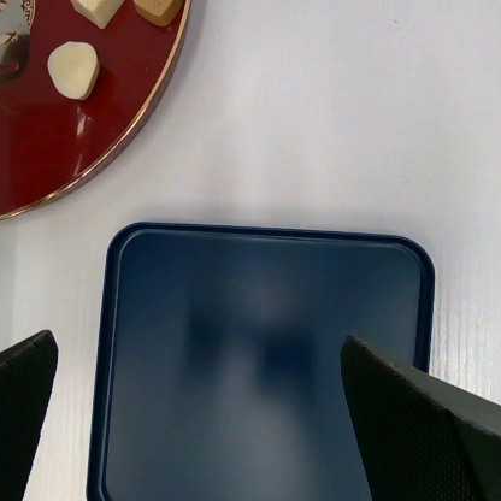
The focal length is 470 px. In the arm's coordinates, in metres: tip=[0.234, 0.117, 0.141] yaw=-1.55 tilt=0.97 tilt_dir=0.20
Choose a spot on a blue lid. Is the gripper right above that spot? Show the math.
Blue lid: pixel (225, 452)
Where the gripper would land: (254, 336)
Gap right in the picture: about -0.017 m
Gap up in the picture: about -0.069 m
Picture right, in the arm's axes = (cos(yaw), sin(yaw)) = (cos(-1.55), sin(-1.55)) = (0.021, -1.000)
Picture up, in the arm's axes = (-sin(yaw), cos(yaw)) = (1.000, 0.021)
Move = gap right * picture right + gap up * picture up = -0.017 * (0.021, -1.000) + (-0.069) * (1.000, 0.021) = (-0.069, 0.016) m
New position = tip + move = (0.234, 0.117) + (-0.069, 0.016) = (0.165, 0.133) m
Length of the move = sqrt((-0.069)^2 + 0.016^2) = 0.071 m
Lined up (within 0.02 m)? 0.071 >= 0.02, so no
